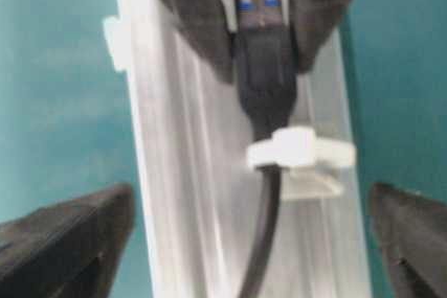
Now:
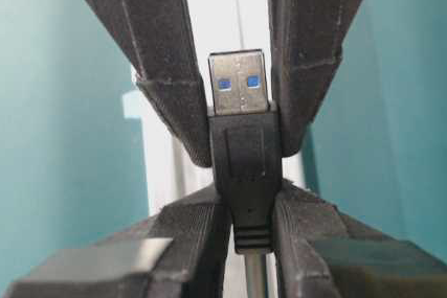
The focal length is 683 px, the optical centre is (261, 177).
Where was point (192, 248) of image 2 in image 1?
on the gripper
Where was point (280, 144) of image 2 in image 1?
moved
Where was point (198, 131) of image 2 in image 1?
moved
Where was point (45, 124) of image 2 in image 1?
out of view
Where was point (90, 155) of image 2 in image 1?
out of view
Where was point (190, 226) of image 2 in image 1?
on the gripper
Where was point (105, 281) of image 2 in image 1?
on the gripper
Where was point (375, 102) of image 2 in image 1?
out of view
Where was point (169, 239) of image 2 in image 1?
on the gripper
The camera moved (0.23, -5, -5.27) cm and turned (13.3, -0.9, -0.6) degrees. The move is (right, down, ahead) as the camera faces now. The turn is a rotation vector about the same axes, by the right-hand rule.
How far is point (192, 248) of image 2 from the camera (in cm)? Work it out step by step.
In image 1: it moves with the camera, so can't triangulate
Depth by eye: about 10.7 cm
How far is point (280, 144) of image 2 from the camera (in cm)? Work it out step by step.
In image 1: it moved, so can't triangulate
Depth by eye: about 13.9 cm
